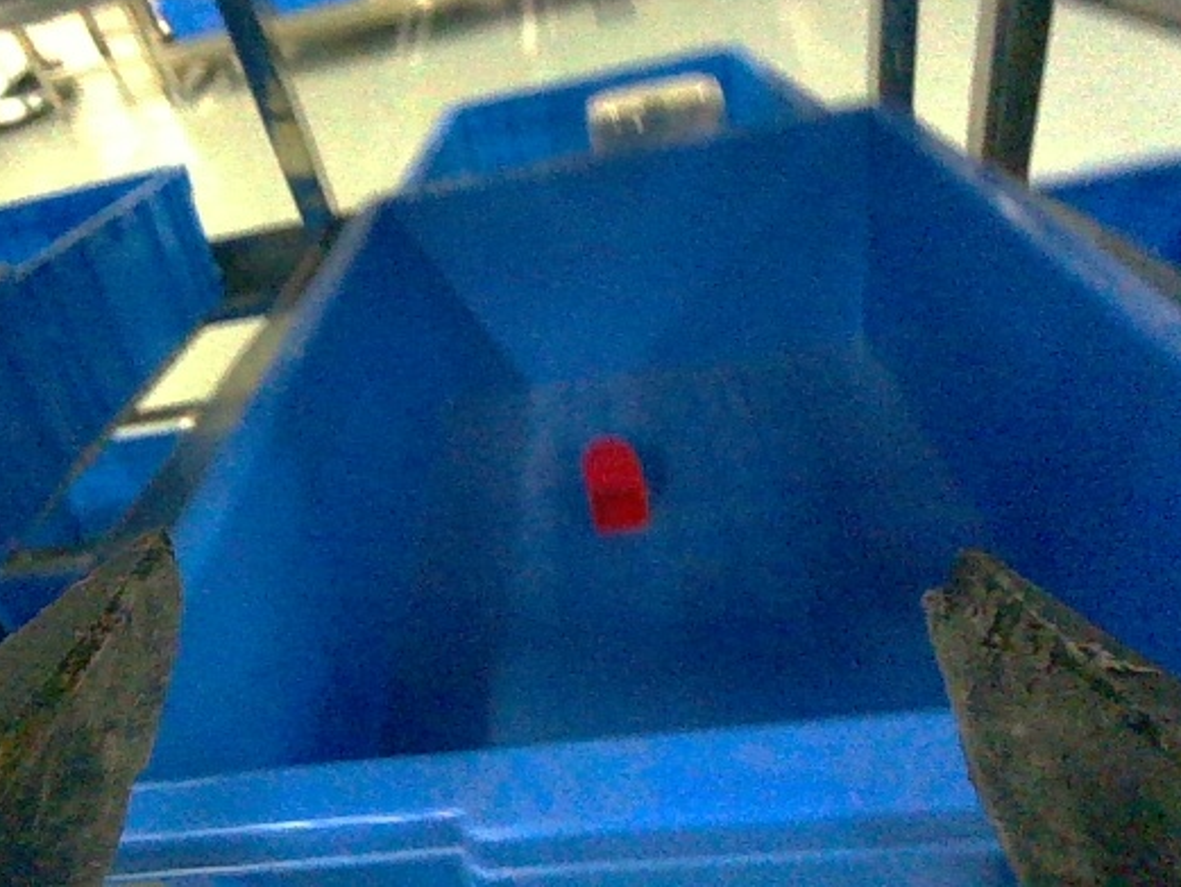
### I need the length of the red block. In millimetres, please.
58 mm

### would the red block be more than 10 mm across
yep

